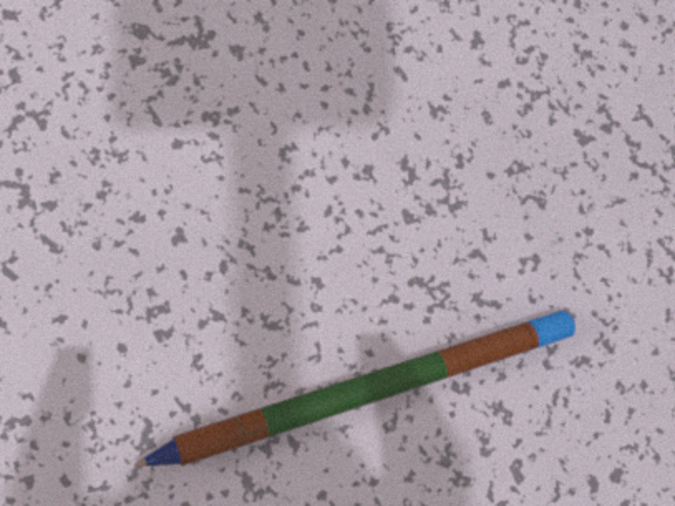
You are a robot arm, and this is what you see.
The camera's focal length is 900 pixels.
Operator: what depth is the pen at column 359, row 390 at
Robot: 0.228 m
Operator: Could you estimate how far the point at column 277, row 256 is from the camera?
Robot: 0.235 m
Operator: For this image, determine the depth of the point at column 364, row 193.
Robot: 0.245 m
